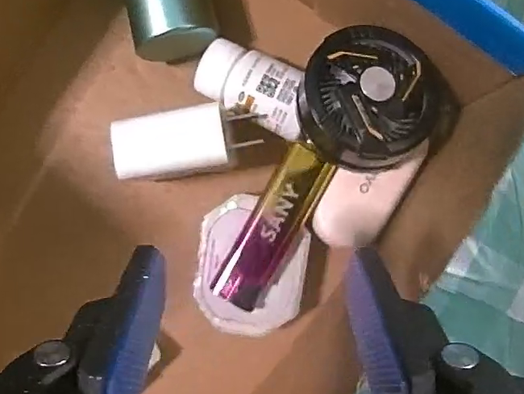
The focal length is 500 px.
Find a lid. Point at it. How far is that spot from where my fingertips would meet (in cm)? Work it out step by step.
Where the fingertips would meet: at (258, 272), depth ≈ 12.9 cm
Lid: at (372, 96), depth ≈ 19.4 cm
Forward = object depth - fingertip depth = 19.4 - 12.9 = 6.5 cm
Right of the fingertips ≈ 4.6 cm
Down from the fingertips ≈ -5.2 cm
Straight-line distance = sqrt(forward^2 + right^2 + down^2) = sqrt(6.5^2 + 4.6^2 + (-5.2)^2) = 9.5 cm
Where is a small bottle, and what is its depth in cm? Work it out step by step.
Position in the image: (251, 81)
Edges: (243, 113), (268, 56)
Size in the image = sqrt((268 - 243)^2 + (113 - 56)^2) = 62 px
Physical size ≈ 3.0 cm
Depth = focal length * physical size / size in the image = 500 * 3.0 / 62 = 24.2 cm
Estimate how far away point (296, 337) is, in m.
0.24
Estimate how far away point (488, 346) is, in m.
0.23
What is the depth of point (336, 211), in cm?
22.3
